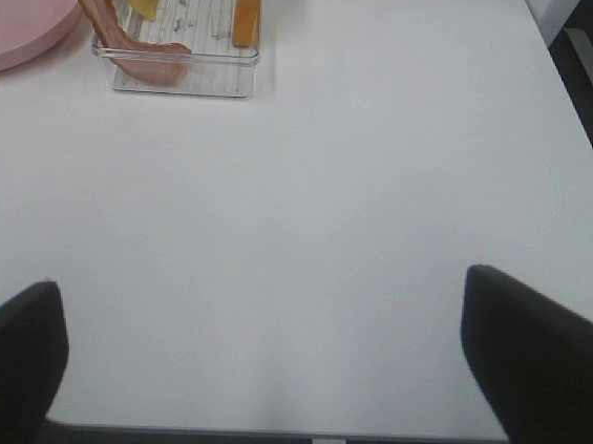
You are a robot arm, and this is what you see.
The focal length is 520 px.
Query: By how much should the gripper move forward to bring its tips level with the bacon strip? Roughly is fine. Say it as you would aloud.
Result: Thirty-three centimetres.
Query: What's the left-right separation from the fingertips to the bacon strip? Roughly is fine. Say it as you would aloud.
Result: Twelve centimetres to the left.
Query: In the end effector frame, what up/down move lines me up with the bacon strip? Roughly is fine. Say it as you would aloud.
Result: Five centimetres up.
